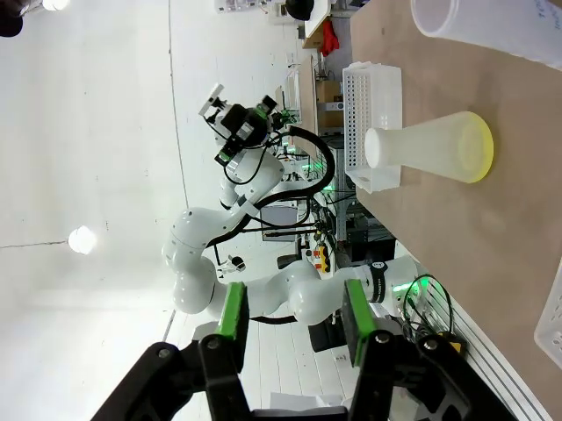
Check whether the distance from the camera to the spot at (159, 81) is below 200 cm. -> Nope.
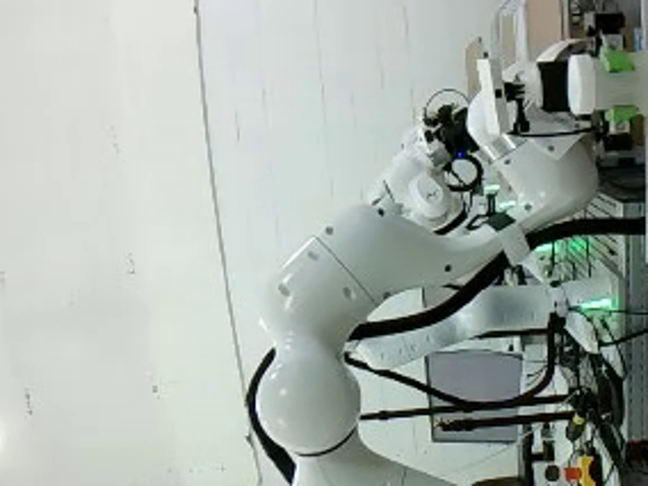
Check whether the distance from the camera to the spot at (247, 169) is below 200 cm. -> Nope.
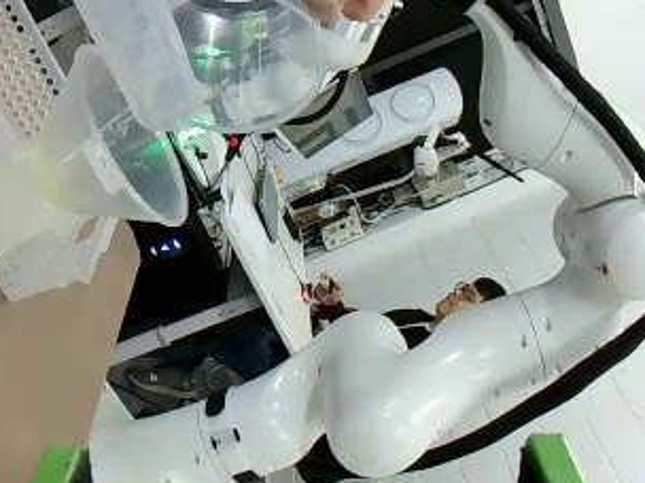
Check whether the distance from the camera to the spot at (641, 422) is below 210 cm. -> Nope.
